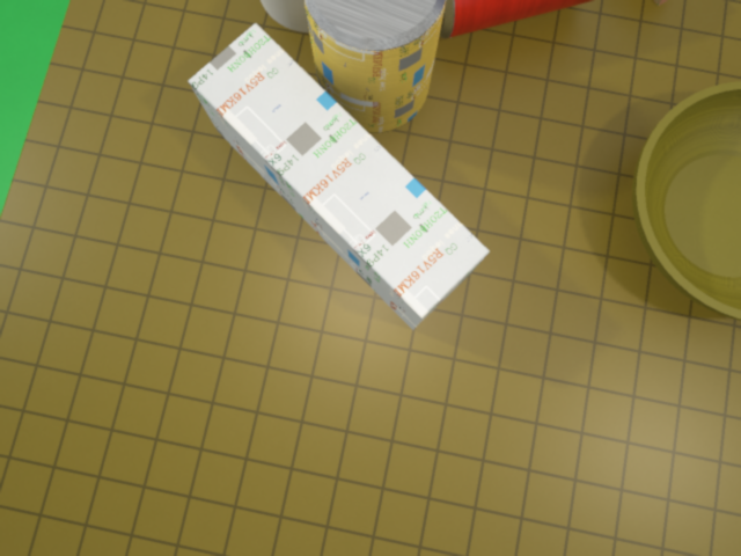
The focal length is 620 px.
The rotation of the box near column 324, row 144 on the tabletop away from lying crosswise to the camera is 46°.
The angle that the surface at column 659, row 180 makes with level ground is 35°.
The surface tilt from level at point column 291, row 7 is 85°.
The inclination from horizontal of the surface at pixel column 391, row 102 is 90°.
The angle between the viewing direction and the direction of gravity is 10°.
